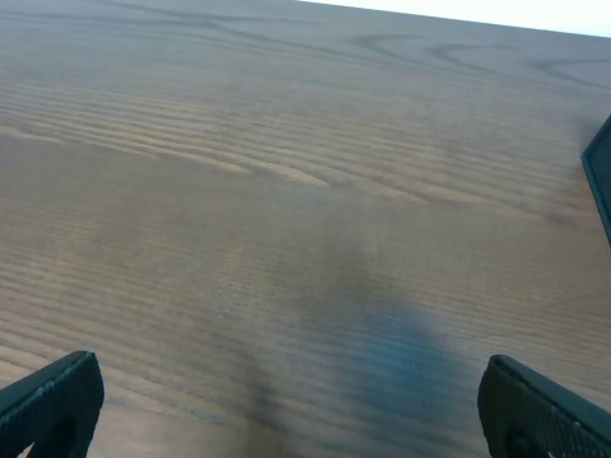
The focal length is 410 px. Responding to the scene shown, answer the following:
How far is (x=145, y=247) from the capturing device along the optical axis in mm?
268

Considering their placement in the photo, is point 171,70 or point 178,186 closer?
point 178,186

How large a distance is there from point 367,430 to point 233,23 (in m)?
0.474

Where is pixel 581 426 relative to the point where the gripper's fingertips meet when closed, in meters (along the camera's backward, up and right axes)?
(0.029, 0.003, 0.048)

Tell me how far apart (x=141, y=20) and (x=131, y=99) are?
17.8cm

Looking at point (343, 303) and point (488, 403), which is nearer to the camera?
point (488, 403)

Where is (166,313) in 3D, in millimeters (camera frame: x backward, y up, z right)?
(-238, -49, -82)

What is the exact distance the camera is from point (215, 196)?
303mm

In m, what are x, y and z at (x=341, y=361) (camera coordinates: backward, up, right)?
(-0.227, -0.073, 0.019)

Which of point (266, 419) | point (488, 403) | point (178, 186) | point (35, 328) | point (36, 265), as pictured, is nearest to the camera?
point (488, 403)

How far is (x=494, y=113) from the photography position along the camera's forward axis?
0.397 meters

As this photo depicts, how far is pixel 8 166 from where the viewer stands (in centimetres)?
31.1

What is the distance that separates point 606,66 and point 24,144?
0.599m

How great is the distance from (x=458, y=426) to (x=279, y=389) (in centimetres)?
9.2

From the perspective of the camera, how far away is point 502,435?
0.289 ft

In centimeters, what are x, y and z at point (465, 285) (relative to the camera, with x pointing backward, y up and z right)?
(-26.5, -3.6, 10.0)

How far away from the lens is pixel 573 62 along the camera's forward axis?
1.569 feet

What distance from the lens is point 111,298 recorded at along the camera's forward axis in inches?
9.54

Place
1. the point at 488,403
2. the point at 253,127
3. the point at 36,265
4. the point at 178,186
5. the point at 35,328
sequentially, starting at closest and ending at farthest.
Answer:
the point at 488,403 → the point at 35,328 → the point at 36,265 → the point at 178,186 → the point at 253,127

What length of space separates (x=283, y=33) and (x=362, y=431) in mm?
440

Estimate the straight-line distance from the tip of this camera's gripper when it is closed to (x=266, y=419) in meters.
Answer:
0.126

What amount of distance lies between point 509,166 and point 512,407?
305 millimetres

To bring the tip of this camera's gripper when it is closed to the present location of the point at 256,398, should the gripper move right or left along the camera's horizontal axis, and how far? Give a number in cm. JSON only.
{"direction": "left", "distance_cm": 2.0}

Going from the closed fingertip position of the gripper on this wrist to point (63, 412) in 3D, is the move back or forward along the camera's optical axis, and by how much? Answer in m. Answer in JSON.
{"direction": "back", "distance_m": 0.017}

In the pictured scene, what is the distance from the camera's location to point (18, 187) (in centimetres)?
29.6

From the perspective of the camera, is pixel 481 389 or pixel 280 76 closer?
pixel 481 389

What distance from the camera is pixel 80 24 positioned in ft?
1.570
